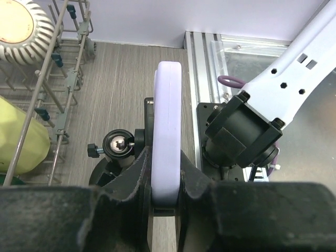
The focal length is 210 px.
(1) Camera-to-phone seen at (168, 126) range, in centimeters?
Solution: 10 cm.
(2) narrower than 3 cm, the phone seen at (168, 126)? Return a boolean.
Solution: True
